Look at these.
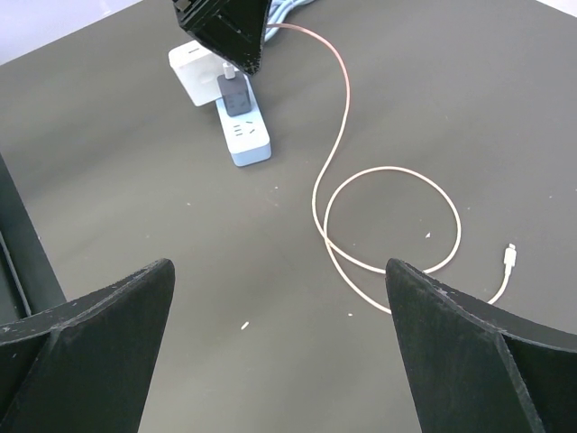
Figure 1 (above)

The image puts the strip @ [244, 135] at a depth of 0.37 m.
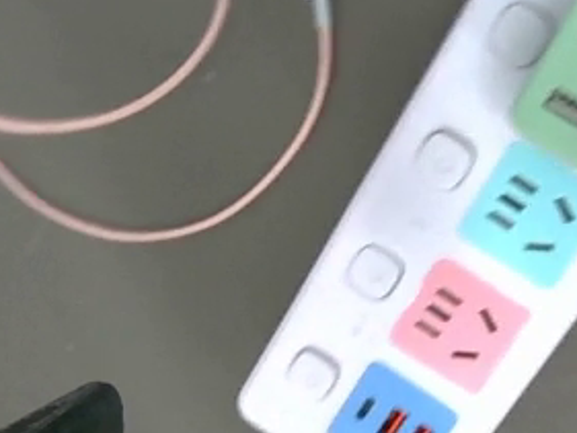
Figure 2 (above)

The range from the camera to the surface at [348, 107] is 0.28 m.
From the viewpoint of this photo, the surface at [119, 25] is 0.31 m away.
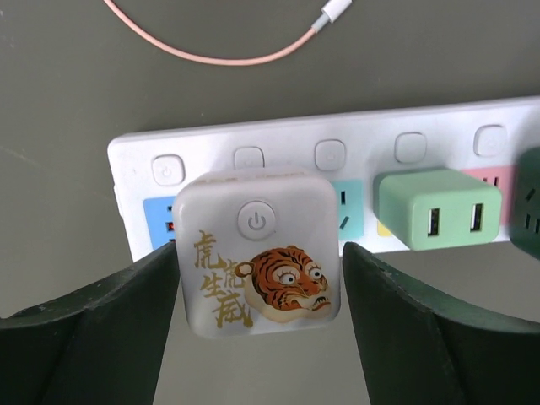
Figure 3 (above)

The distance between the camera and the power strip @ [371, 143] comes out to 0.17 m.
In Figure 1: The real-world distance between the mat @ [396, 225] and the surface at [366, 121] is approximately 0.14 m.
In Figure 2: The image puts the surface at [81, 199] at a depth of 0.32 m.
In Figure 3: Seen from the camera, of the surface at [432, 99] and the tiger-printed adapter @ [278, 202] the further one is the surface at [432, 99].
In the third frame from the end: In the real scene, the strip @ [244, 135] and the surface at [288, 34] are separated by 0.22 m, point to point.
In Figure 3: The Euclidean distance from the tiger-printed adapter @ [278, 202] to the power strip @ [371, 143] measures 0.08 m.
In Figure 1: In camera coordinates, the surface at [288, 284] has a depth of 0.32 m.
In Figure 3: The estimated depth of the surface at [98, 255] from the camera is 0.22 m.
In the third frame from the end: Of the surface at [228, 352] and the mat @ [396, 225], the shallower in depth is the surface at [228, 352].
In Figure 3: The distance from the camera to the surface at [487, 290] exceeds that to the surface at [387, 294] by 0.13 m.
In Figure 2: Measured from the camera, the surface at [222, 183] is 0.30 m away.
